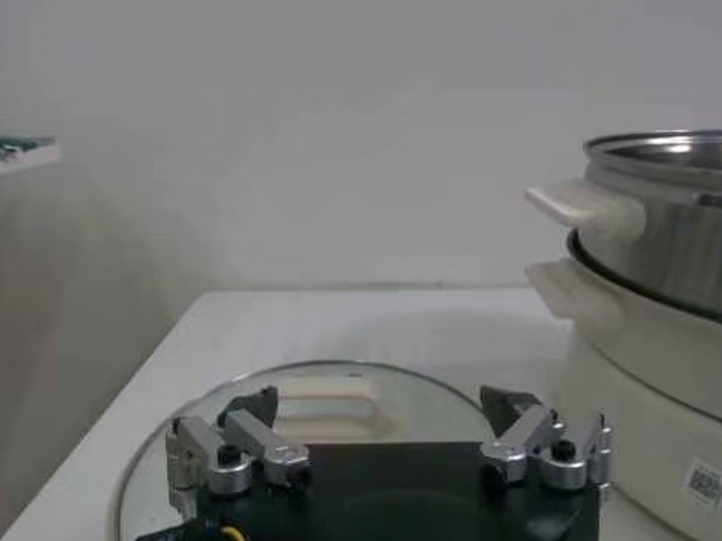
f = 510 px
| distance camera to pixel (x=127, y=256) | 690 millimeters |
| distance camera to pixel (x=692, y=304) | 263 millimeters |
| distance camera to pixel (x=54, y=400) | 769 millimeters |
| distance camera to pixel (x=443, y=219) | 667 millimeters |
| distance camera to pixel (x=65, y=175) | 653 millimeters |
